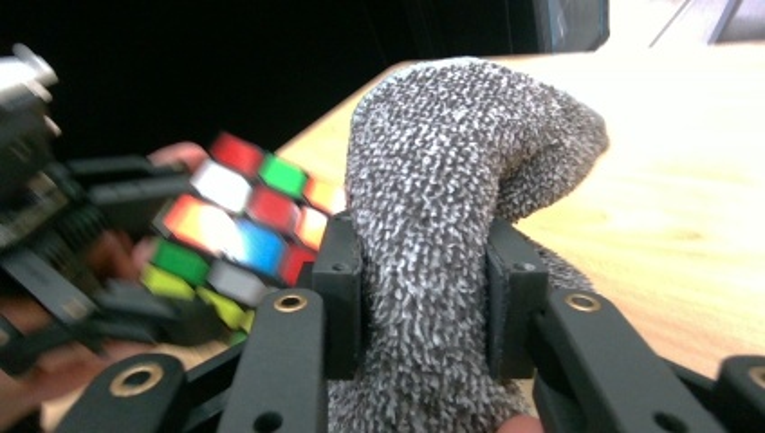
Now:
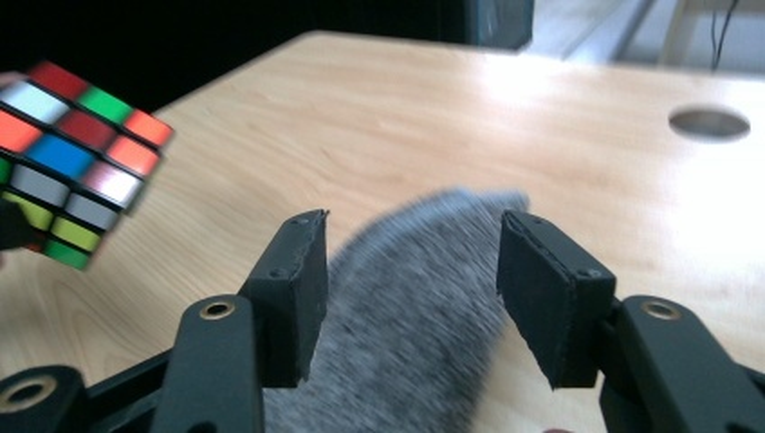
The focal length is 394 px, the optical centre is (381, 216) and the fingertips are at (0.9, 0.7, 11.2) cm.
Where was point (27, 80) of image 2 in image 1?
[211, 157]
